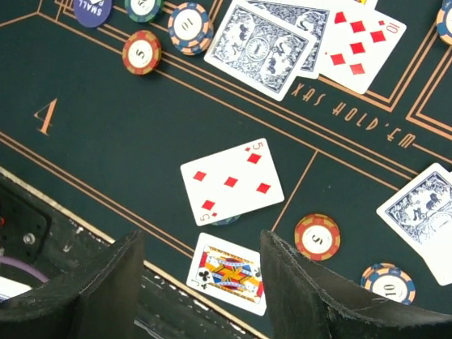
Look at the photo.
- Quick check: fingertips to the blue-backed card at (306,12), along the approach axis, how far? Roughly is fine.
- 25 cm
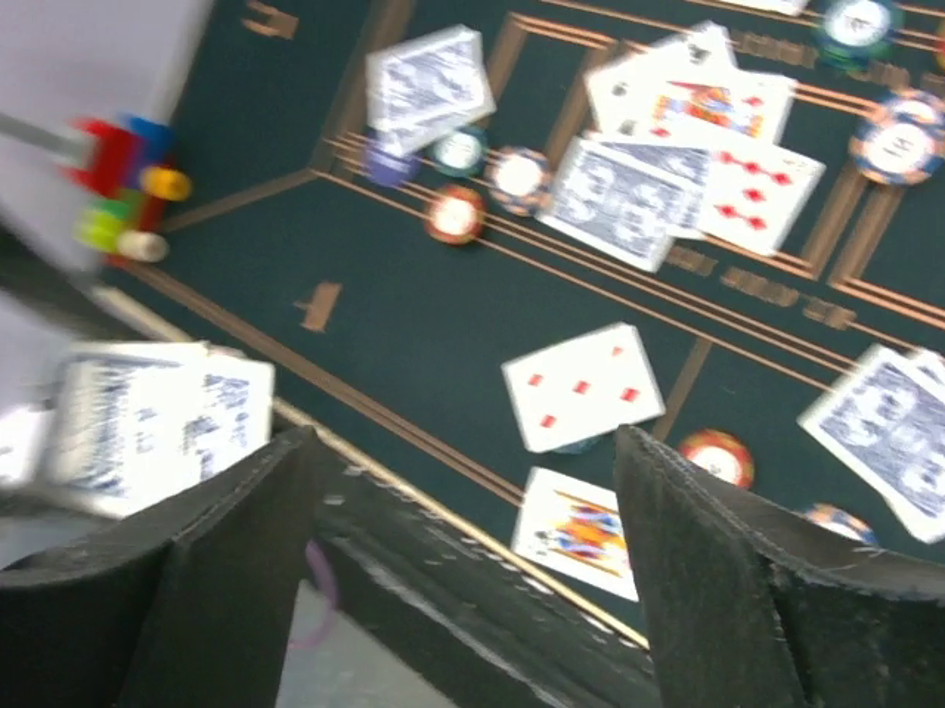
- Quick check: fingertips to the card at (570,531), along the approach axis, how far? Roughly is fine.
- 13 cm
